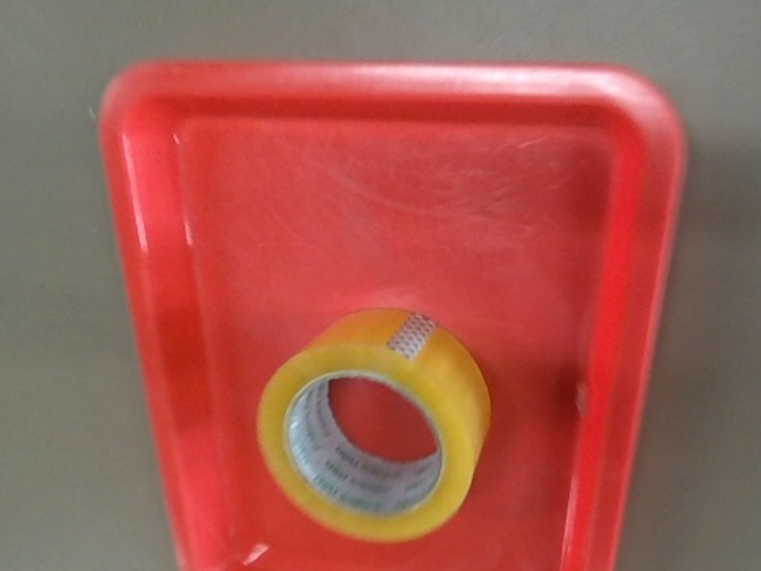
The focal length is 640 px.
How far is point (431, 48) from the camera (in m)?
0.280
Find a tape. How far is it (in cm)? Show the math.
Position in the image: (369, 496)
Endpoints: (293, 502), (469, 355)
Size in pixels = sqrt((469 - 293)^2 + (502 - 355)^2) = 229 px
True size: about 12.2 cm
Distance from the camera = focal length * true size / size in pixels = 640 * 12.2 / 229 = 34.1 cm
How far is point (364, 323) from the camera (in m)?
0.318
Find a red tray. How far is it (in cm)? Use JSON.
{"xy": [493, 198], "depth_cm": 29.8}
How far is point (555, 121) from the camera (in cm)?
27.3
